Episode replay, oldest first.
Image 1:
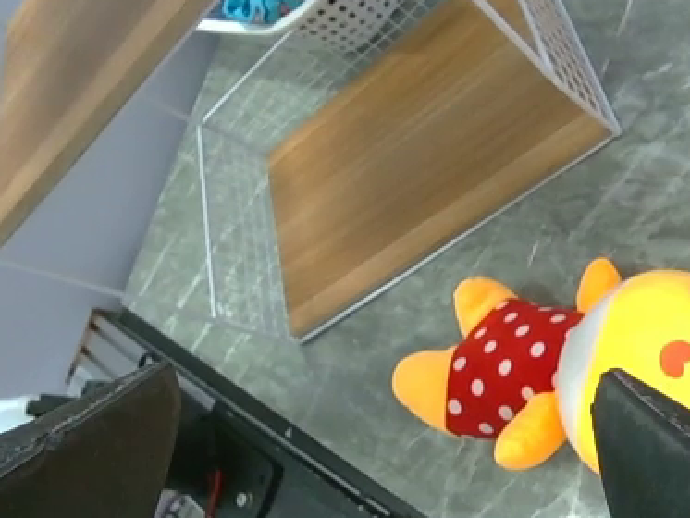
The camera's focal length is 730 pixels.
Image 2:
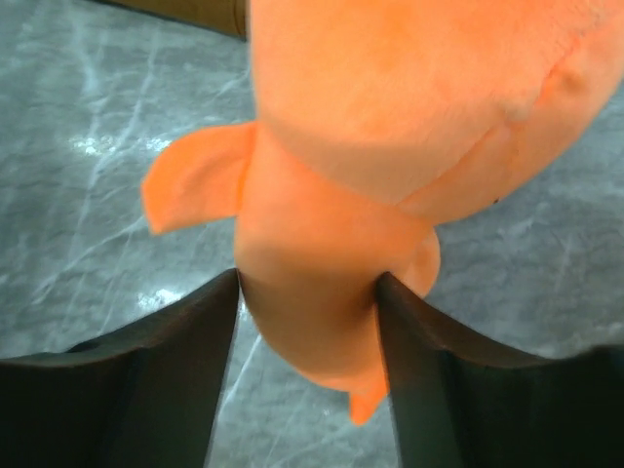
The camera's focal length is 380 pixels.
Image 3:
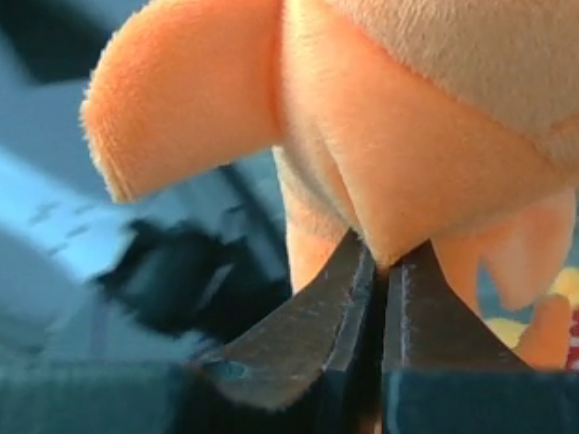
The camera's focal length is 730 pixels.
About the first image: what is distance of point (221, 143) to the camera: Approximately 77.1 cm.
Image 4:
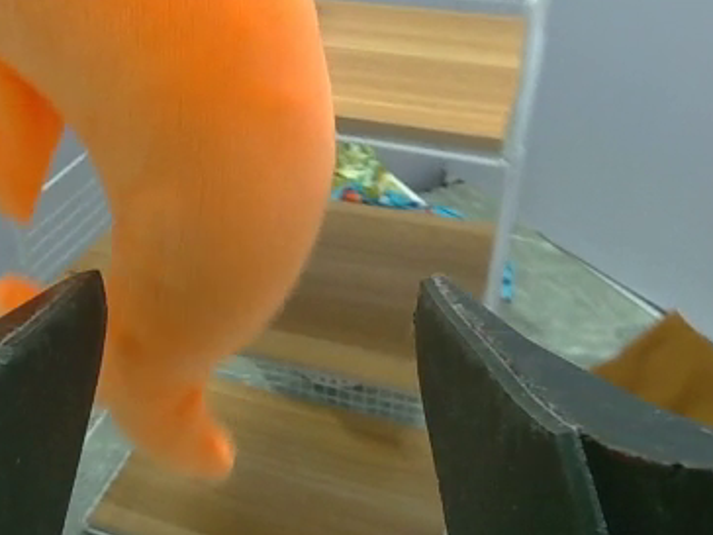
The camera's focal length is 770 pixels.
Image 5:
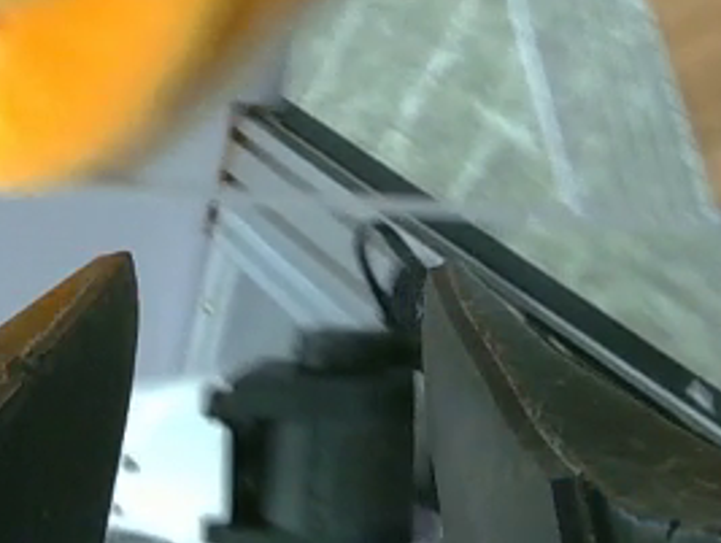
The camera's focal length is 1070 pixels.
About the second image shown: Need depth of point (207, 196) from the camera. Approximately 11.9 cm.
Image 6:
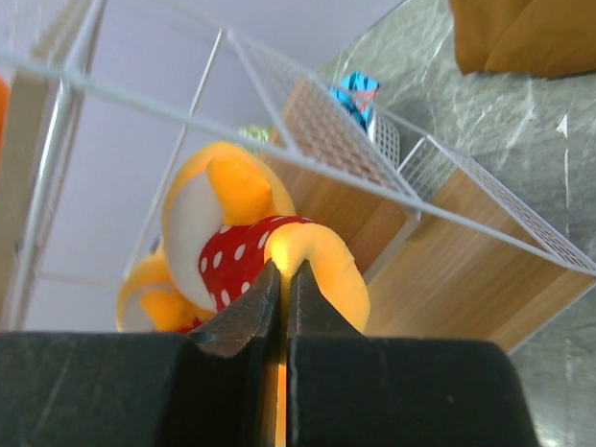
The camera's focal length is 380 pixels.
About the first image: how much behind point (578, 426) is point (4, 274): Approximately 48.5 cm.
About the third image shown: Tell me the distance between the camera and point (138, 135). Approximately 12.2 cm.
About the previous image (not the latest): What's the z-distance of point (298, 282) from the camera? Approximately 64.1 cm.
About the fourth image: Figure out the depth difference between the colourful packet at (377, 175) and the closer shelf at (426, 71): Approximately 52.5 cm.
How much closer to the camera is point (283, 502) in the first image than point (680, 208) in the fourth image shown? 28.6 cm.
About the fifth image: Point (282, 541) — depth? Approximately 38.9 cm.
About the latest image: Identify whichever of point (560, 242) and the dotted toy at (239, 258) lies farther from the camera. Point (560, 242).
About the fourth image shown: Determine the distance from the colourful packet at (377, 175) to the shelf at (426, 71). Approximately 52.5 cm.
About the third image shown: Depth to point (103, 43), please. Approximately 24.2 cm.
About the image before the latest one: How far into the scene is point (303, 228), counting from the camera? Approximately 63.3 cm.
